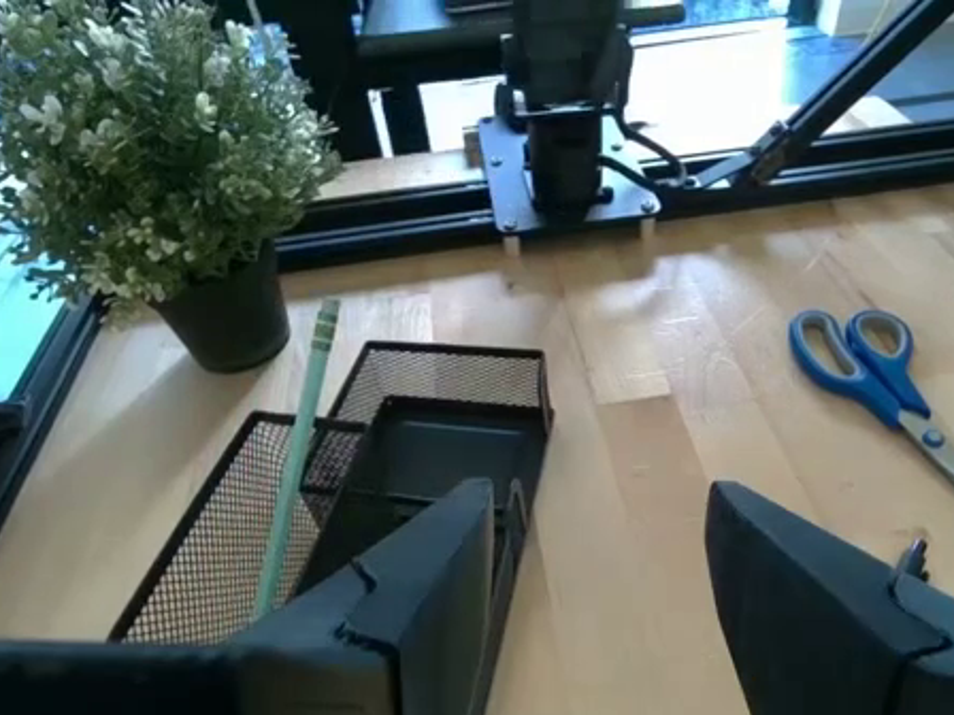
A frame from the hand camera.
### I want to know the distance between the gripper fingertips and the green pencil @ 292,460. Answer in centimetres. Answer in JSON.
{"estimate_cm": 19.1}

